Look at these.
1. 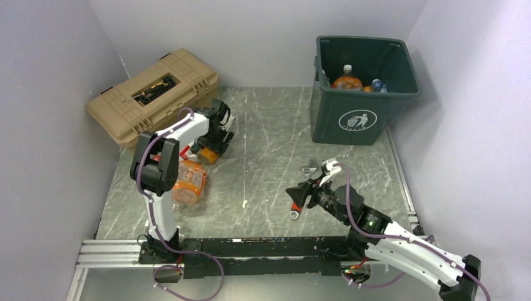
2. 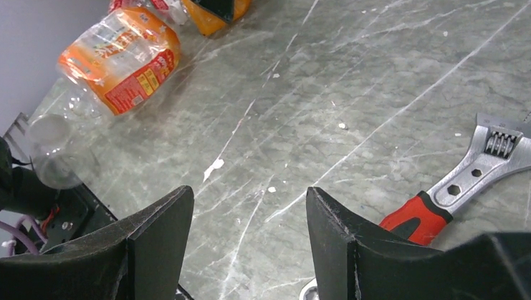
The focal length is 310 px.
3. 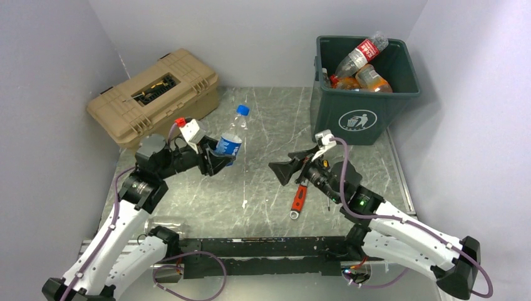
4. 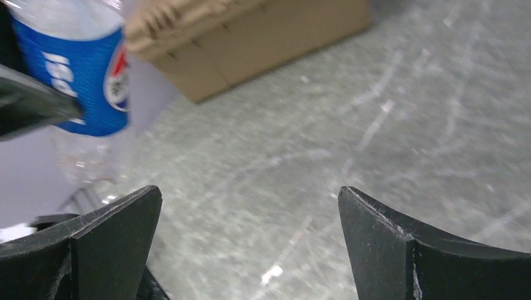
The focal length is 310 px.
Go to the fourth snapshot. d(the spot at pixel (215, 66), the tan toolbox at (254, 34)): 105mm
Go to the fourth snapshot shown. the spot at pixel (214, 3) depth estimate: 518mm
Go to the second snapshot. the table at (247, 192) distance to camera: 327mm
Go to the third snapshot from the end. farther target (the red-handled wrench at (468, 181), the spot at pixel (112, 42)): The spot at pixel (112, 42)
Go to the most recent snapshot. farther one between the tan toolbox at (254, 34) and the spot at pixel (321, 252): The tan toolbox at (254, 34)
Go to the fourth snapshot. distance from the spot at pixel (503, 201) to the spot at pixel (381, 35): 357mm
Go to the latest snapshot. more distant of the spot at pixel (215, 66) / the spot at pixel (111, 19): The spot at pixel (215, 66)
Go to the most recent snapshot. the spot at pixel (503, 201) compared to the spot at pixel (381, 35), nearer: The spot at pixel (503, 201)
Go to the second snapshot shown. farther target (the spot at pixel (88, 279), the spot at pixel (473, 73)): The spot at pixel (473, 73)
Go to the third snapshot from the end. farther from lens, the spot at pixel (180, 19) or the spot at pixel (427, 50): The spot at pixel (180, 19)
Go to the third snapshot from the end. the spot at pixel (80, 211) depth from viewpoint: 426mm
